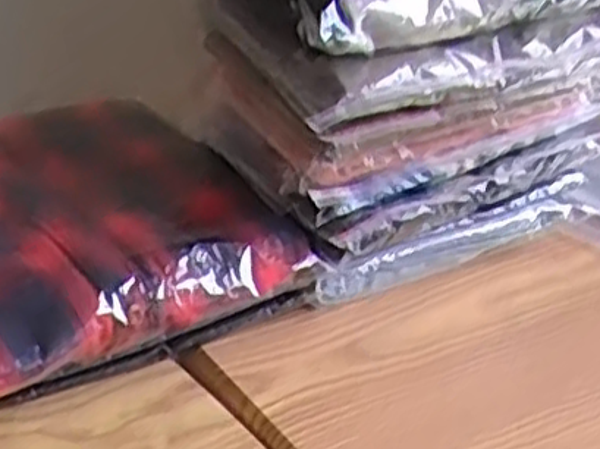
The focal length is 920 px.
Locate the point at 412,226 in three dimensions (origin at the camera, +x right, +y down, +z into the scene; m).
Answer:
(0.080, 0.002, 0.655)

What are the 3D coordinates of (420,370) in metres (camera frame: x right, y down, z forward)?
(0.078, 0.095, 0.597)

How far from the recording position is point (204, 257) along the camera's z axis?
0.567 m

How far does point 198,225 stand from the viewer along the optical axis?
598 millimetres

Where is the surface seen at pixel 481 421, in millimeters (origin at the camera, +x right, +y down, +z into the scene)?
(112, 122, 565)

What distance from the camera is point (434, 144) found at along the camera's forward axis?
65.5 centimetres

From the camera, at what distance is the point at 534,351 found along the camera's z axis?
631 millimetres

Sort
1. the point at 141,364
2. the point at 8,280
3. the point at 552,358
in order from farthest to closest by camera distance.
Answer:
the point at 552,358 > the point at 141,364 > the point at 8,280

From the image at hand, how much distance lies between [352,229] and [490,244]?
0.551 ft

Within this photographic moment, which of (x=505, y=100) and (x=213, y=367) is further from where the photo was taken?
(x=505, y=100)

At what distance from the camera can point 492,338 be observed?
64.2 cm

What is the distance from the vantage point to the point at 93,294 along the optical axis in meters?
0.522

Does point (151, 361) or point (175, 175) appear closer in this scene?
point (151, 361)

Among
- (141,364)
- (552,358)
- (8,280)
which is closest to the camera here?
(8,280)

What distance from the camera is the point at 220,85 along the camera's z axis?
66.1 cm

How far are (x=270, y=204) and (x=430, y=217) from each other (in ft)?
0.408

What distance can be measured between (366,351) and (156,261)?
0.510ft

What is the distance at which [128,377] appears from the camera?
0.562 meters

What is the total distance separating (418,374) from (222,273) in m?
0.144

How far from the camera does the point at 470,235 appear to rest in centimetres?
71.8

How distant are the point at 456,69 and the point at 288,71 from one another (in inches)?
4.29

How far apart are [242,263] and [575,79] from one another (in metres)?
0.291
